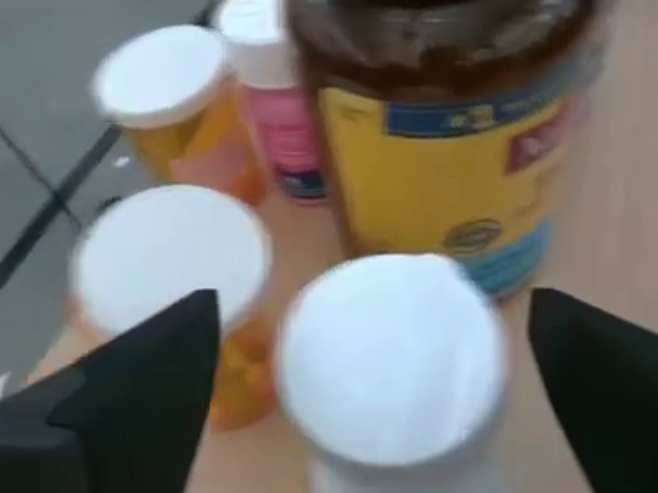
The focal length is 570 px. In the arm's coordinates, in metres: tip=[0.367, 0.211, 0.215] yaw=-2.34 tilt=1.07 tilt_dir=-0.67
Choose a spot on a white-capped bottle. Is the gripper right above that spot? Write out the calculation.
White-capped bottle: at (387, 362)
Spot straight below the gripper: (379, 317)
Offset right in the image ≈ 0.002 m
Offset up in the image ≈ -0.013 m
Image right, in the arm's axes = (cos(yaw), sin(yaw)) = (cos(-2.34), sin(-2.34)) = (-0.696, -0.718)
Image up, in the arm's axes = (-sin(yaw), cos(yaw)) = (0.718, -0.696)
Move = offset right · image right + offset up · image up = 0.002 · (-0.696, -0.718) + (-0.013) · (0.718, -0.696) = (-0.011, 0.008) m
Target = tip + move = (0.367, 0.211) + (-0.011, 0.008) = (0.356, 0.219) m
Distance to move = √((-0.011)² + 0.008²) = 0.014 m
Lined up (within 0.02 m)? 0.014 < 0.02, so yes
